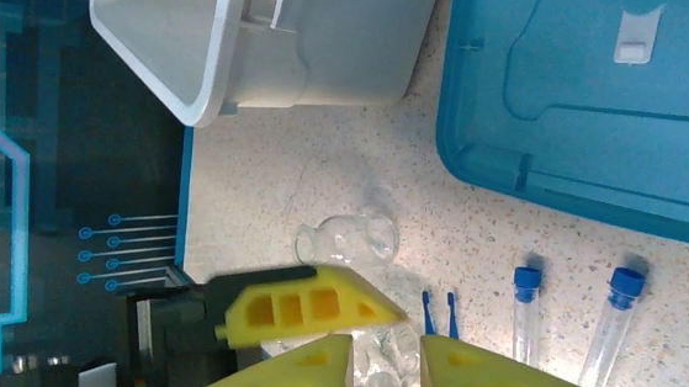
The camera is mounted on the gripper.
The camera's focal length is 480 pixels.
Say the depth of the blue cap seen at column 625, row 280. about 253 millimeters
